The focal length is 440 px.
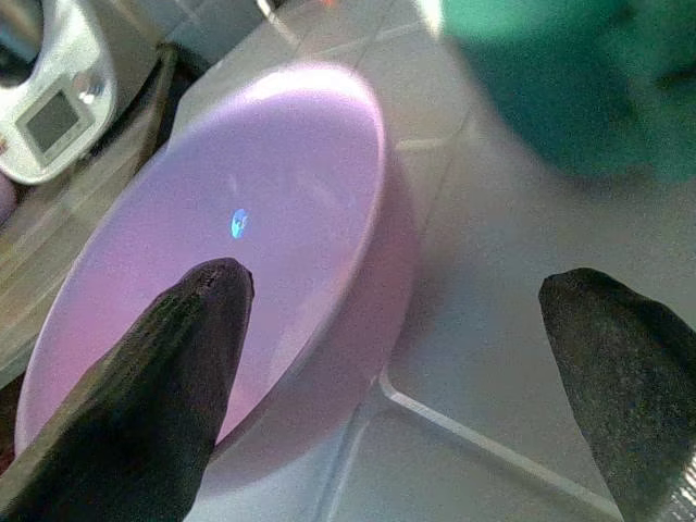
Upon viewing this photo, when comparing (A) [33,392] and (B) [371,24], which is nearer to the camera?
(A) [33,392]

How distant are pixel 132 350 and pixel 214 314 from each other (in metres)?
0.017

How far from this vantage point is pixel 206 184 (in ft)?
0.605

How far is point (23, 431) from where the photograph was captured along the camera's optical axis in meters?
0.130

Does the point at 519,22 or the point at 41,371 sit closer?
the point at 519,22

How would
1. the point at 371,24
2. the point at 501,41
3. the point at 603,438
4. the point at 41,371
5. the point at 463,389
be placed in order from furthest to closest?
the point at 371,24, the point at 41,371, the point at 463,389, the point at 501,41, the point at 603,438

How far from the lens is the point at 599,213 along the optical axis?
0.131m

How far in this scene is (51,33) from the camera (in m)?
0.651

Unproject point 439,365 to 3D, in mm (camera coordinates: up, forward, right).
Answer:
(-34, 135, 29)

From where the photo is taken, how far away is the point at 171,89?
0.728 m

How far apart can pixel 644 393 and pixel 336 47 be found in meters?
0.352

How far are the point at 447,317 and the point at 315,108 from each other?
0.080 metres

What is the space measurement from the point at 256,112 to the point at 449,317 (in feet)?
0.321

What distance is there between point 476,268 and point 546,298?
0.052 meters

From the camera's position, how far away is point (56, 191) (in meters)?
0.716

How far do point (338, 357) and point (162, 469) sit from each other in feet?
0.135

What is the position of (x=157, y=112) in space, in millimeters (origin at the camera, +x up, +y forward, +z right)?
(209, 637, -273)

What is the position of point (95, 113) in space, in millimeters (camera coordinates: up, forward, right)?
(212, 648, -370)

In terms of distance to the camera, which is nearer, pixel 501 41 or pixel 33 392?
pixel 501 41

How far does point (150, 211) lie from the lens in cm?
18.2

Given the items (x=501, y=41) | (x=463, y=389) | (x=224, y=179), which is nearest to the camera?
(x=501, y=41)

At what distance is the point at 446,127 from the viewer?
20.5cm

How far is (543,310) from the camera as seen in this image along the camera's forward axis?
0.326 ft
